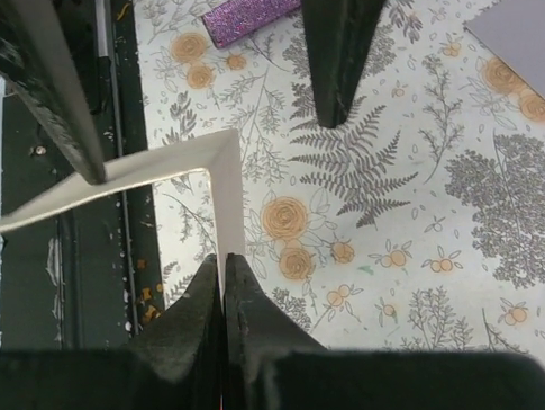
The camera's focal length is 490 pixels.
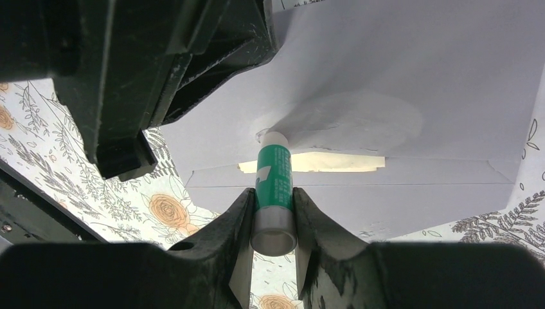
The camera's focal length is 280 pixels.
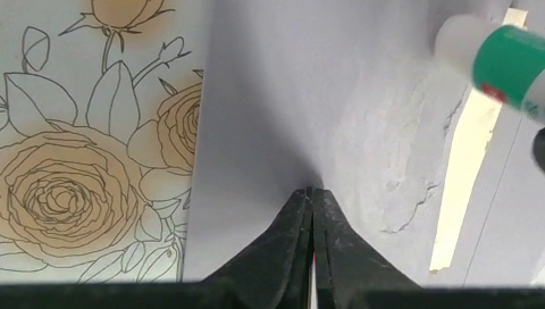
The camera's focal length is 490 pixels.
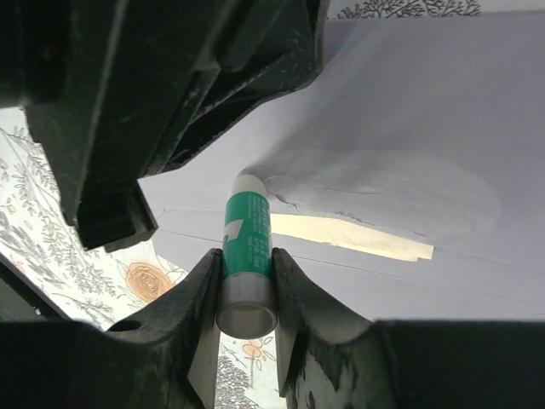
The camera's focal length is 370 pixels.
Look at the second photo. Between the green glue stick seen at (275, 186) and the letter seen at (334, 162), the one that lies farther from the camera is the letter.
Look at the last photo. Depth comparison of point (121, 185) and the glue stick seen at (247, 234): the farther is the glue stick seen at (247, 234).
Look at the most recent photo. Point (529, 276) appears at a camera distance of 15.8 cm.
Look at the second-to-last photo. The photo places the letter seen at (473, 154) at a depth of 16.3 cm.
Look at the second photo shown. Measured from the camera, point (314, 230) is 8.6 cm away.
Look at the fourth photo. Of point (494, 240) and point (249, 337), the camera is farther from point (494, 240).
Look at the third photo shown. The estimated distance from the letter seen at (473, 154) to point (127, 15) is 11.7 cm.
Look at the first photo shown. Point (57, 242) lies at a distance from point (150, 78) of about 19.0 cm.
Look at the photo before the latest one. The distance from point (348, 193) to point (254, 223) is 3.1 cm.
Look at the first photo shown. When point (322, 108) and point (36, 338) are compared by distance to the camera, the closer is point (322, 108).
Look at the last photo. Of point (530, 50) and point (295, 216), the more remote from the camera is point (295, 216).
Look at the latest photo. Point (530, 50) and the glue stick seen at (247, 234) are 11.0 cm apart.
